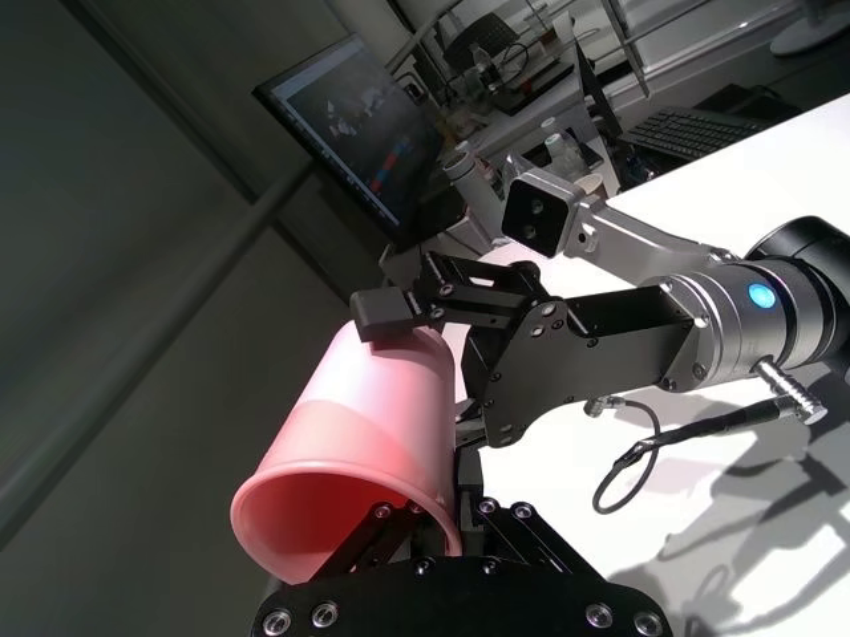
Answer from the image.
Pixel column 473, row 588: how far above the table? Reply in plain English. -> Its height is 23.7 centimetres.
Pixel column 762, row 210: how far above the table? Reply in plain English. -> It's 0.0 centimetres up.
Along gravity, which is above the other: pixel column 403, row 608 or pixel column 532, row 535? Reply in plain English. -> It's pixel column 403, row 608.
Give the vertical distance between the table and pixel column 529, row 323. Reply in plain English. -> Its height is 21.9 centimetres.
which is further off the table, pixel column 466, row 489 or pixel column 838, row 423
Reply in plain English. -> It's pixel column 466, row 489.
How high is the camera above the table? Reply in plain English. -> It's 32.2 centimetres up.
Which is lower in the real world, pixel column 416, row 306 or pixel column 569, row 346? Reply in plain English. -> It's pixel column 569, row 346.
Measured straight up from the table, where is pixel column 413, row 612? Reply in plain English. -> Its height is 24.4 centimetres.
